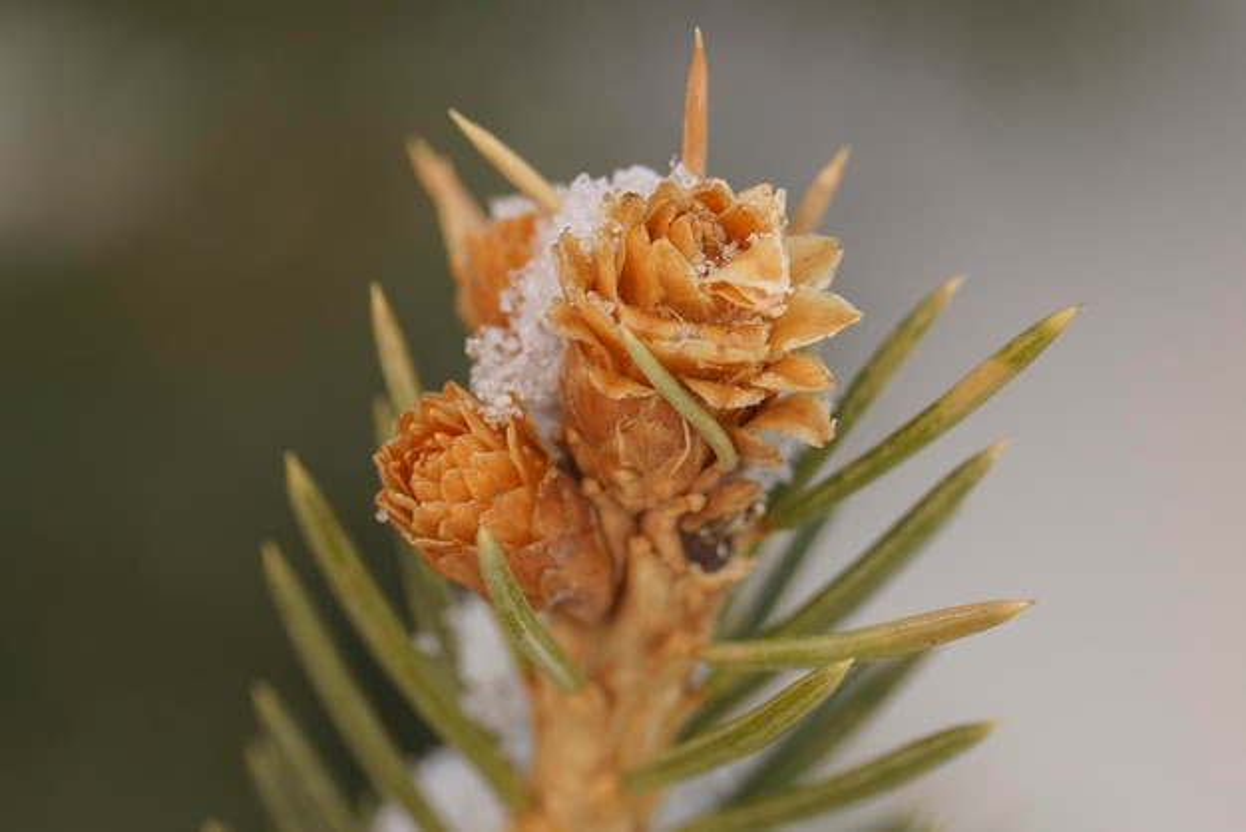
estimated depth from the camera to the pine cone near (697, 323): 62 mm
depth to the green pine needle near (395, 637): 76 mm
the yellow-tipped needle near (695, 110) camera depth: 66 mm
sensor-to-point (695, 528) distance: 69 mm
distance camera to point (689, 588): 71 mm
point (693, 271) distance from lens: 61 mm
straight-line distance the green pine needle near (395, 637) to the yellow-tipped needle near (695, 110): 24 mm
